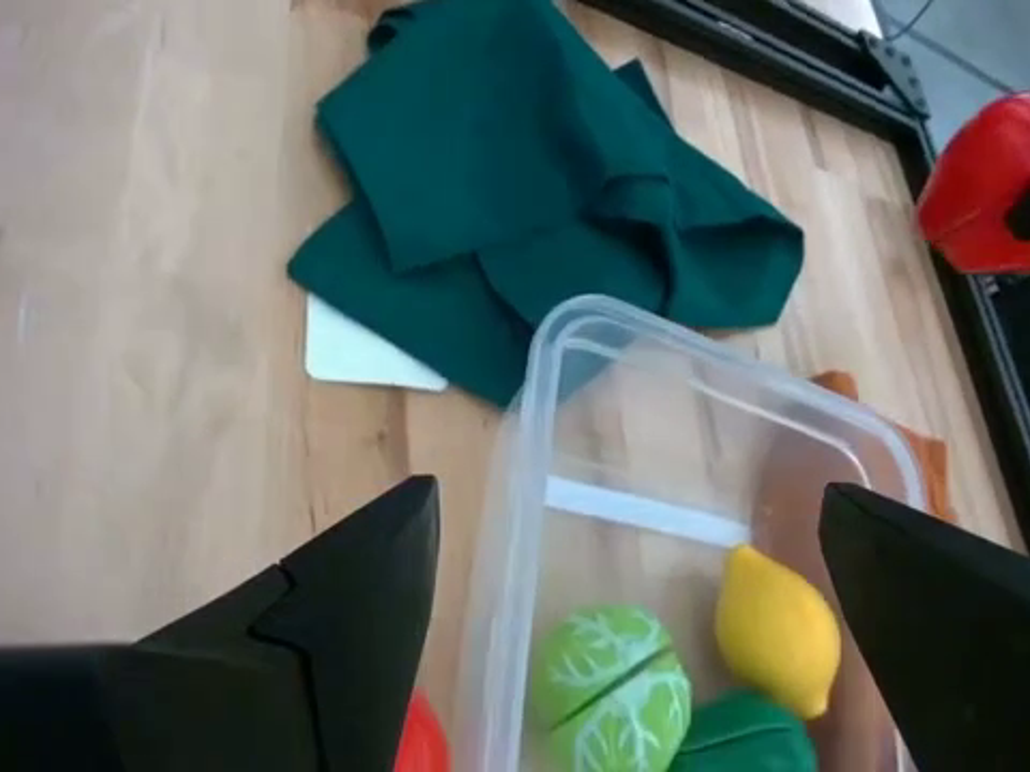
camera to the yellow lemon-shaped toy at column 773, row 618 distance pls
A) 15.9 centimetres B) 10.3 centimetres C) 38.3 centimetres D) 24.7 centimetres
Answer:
D
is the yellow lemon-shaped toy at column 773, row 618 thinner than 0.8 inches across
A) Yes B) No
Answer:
B
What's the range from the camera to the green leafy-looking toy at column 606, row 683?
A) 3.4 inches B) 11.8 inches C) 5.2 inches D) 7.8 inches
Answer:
D
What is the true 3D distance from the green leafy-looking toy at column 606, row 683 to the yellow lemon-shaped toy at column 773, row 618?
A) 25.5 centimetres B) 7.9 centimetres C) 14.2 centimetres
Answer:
B
